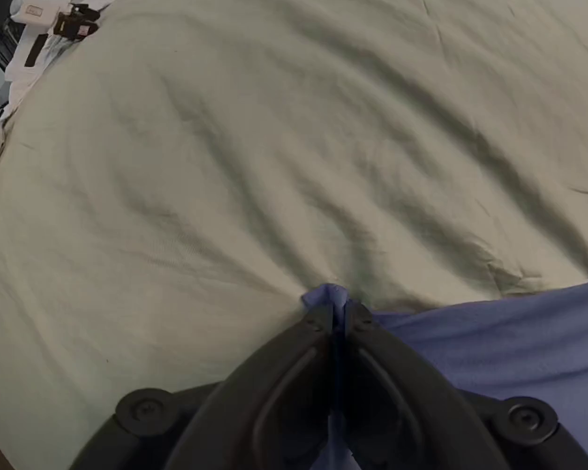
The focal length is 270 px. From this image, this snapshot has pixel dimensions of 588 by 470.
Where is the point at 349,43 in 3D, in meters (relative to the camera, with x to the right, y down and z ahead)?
(0.032, -0.125, 0.140)

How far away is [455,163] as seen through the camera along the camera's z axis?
0.10 m

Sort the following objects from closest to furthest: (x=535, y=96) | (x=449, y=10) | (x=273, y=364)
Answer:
(x=273, y=364) → (x=535, y=96) → (x=449, y=10)

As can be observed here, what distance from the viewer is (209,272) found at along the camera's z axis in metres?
0.11

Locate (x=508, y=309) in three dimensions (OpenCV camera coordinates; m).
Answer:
(0.089, 0.036, 0.086)

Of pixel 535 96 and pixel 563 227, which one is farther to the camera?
pixel 535 96

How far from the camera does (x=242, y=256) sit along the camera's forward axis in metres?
0.11

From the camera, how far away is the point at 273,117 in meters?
0.13

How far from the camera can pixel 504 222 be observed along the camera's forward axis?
0.300 feet

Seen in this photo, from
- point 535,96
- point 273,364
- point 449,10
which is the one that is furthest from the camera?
point 449,10

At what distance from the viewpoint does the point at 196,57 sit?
0.541 feet

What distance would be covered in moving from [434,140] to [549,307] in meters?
0.10

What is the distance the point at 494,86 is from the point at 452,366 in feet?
0.52

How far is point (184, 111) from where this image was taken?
0.15m

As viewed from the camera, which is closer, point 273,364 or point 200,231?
point 273,364

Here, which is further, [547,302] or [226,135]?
[226,135]

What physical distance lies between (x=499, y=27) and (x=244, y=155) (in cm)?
23.5

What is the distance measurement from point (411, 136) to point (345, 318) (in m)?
0.09

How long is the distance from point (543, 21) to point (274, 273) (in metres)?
0.35

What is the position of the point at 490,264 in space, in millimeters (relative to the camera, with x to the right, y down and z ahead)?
(79, 15, 89)

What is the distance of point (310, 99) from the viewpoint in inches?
5.09

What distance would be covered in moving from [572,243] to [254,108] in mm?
183

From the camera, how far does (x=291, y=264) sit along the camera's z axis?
0.11 m
